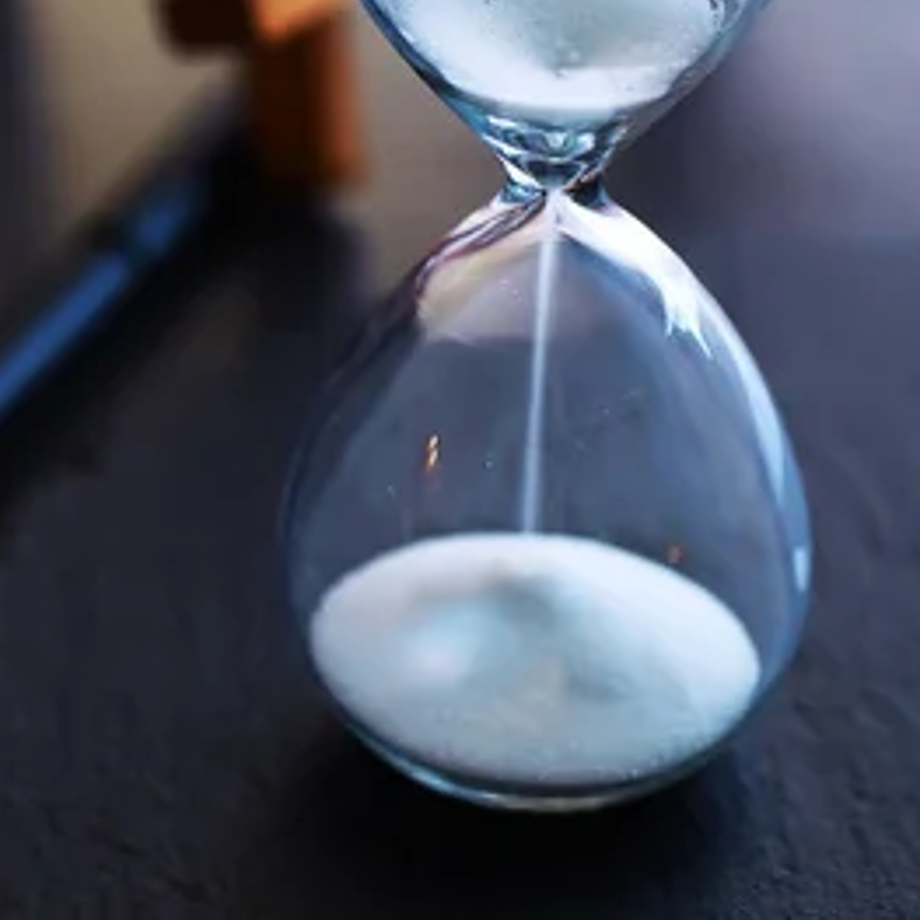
Prompt: If I'm looking through this camera, how far away is the white sand near 533,659? Round it. Reply in plain English.
Response: I'd estimate 21 inches.

Prompt: How much distance separates the camera from point 876,715? Round it. Reply in plain English.
Response: That's 21 inches.

Prompt: camera to point 484,466 distance pls
Round it. Reply in plain English.
Response: Roughly 21 inches.

Prompt: Does the gap between the lens and point 872,501 exceed 49 inches? True or false?
Response: false

Prompt: camera to point 711,386 distance pls
Round it. Reply in plain English.
Response: Point 711,386 sits about 21 inches away.

